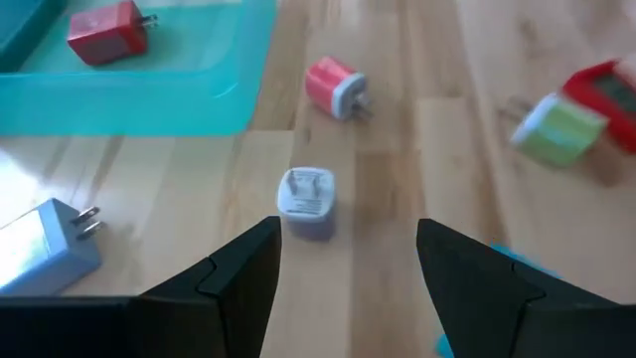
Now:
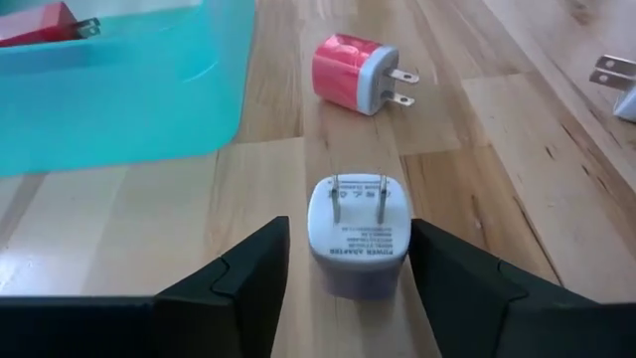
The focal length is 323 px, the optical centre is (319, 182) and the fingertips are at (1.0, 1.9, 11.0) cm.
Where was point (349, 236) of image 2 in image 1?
[298, 203]
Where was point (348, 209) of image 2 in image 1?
[300, 188]
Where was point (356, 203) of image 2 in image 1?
[305, 185]
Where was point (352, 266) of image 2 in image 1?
[297, 219]
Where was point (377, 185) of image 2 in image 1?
[318, 175]
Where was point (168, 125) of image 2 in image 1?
[202, 118]
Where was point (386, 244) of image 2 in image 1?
[317, 209]
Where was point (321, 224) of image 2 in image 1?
[284, 195]
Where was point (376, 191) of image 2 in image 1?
[317, 181]
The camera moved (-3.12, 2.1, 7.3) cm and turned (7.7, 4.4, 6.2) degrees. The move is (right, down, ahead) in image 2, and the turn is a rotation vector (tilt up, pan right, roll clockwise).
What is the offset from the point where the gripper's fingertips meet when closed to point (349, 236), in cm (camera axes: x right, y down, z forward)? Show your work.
In image 1: (298, 203)
Lens distortion: small
Without the rotation = (298, 203) rotated by (-7.7, -4.4, -6.2) degrees = (277, 251)
Disparity in x = 277 - 349 = -72 px
Pixels from centre = 277 - 319 = -42 px
Depth = (focal length * move right - pixels from centre * move ahead) / disparity = (323 * (-3.12) - (-42) * 7.3) / (-72) = (-1007.76 - (-306.6)) / (-72) = -701.16 / (-72) = 9.7 cm
Right of the camera = (x - centre x) * depth / focal length = (349 - 319) * 9.7 / 323 = 0.9 cm
Down from the camera = (y - centre y) * depth / focal length = (236 - 182) * 9.7 / 323 = 1.6 cm
Offset = (right, down, depth) - fingertips = (0.9, 1.6, 9.7) - (1.0, 1.9, 11.0) = (-0.1, -0.3, -1.3) cm
If I closed now, would that point be between the fingertips? yes
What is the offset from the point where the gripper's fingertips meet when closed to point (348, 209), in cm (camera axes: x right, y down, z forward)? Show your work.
In image 1: (300, 188)
Lens distortion: small
Without the rotation = (300, 188) rotated by (-7.7, -4.4, -6.2) degrees = (278, 235)
Disparity in x = 278 - 348 = -70 px
Pixels from centre = 278 - 319 = -41 px
Depth = (focal length * move right - pixels from centre * move ahead) / disparity = (323 * (-3.12) - (-41) * 7.3) / (-70) = (-1007.76 - (-299.3)) / (-70) = -708.46 / (-70) = 10.1 cm
Right of the camera = (x - centre x) * depth / focal length = (348 - 319) * 10.1 / 323 = 0.9 cm
Down from the camera = (y - centre y) * depth / focal length = (209 - 182) * 10.1 / 323 = 0.8 cm
Offset = (right, down, depth) - fingertips = (0.9, 0.8, 10.1) - (1.0, 1.9, 11.0) = (-0.1, -1.1, -0.9) cm
If I closed now, would that point be between the fingertips? maybe
